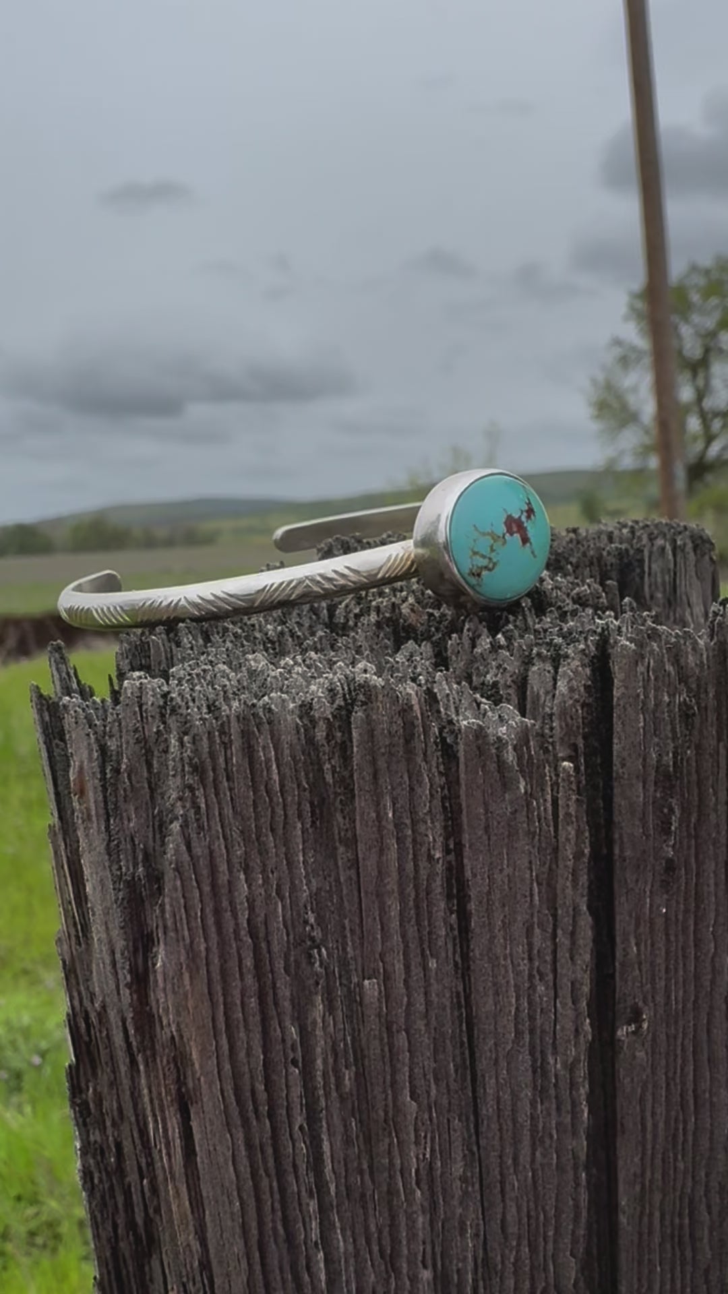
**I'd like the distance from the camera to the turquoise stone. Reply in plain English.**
It's 21.8 cm away.

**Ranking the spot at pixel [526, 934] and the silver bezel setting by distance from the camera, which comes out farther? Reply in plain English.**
The silver bezel setting sits farther back.

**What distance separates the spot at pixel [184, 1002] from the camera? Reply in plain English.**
The depth is 16.8 cm.

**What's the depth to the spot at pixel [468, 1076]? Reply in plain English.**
Looks like 17.8 cm.

